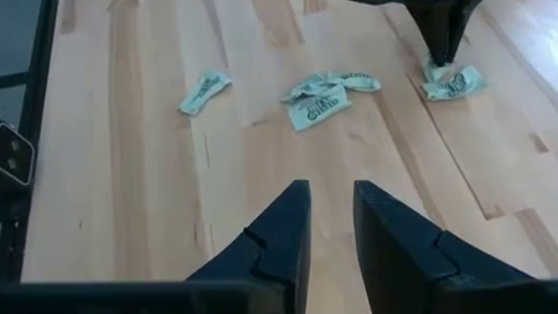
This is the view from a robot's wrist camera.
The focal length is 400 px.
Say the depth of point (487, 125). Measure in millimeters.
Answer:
365 mm
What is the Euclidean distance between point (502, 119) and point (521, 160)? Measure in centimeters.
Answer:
4.5 cm
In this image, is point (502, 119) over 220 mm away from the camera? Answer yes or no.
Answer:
yes
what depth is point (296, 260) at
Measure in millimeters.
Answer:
68 mm
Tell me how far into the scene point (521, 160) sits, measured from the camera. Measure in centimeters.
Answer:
34.4 cm
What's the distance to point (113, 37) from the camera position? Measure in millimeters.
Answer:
459 mm
